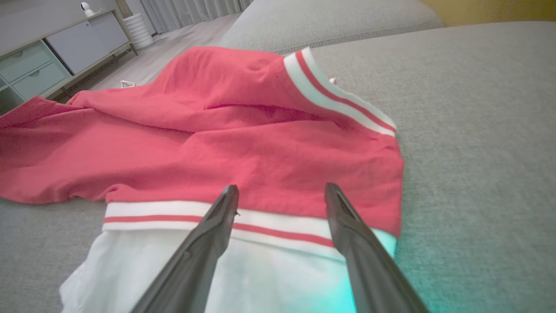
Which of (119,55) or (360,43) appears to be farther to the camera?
(119,55)

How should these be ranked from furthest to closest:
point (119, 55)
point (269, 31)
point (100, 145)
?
point (119, 55) → point (269, 31) → point (100, 145)

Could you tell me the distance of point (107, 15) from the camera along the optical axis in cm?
209.2

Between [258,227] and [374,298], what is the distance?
0.07m

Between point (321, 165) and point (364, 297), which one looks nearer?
point (364, 297)

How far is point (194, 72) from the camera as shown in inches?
8.09

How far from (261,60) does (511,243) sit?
0.541ft

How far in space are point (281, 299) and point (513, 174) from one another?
133 millimetres

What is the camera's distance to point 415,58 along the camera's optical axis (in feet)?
0.67

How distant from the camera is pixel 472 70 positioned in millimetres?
174

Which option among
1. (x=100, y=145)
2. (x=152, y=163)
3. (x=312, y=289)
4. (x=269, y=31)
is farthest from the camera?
(x=269, y=31)

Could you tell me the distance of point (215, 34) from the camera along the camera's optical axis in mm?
2277

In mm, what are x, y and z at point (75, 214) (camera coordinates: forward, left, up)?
(154, 151, -30)

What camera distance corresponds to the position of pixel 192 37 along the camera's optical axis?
2.47 meters

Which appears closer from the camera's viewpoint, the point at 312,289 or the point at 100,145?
the point at 312,289

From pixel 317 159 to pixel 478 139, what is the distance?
100mm

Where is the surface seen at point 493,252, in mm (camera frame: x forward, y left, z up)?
(87, -92, -34)

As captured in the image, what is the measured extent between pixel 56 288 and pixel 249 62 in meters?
0.18

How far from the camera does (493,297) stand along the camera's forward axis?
78mm

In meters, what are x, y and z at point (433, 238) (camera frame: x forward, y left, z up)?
(0.096, -0.070, -0.029)

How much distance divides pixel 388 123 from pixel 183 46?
2.71 metres

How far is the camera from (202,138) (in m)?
0.14

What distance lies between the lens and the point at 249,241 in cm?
11.1
